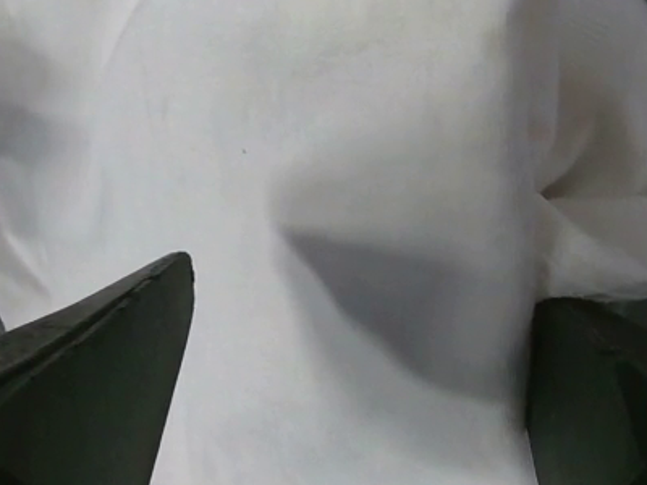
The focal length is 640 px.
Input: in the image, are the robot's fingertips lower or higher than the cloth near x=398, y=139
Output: Lower
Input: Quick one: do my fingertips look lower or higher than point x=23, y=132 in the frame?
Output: Lower
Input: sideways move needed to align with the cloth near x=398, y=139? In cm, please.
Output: Right: 1.1 centimetres
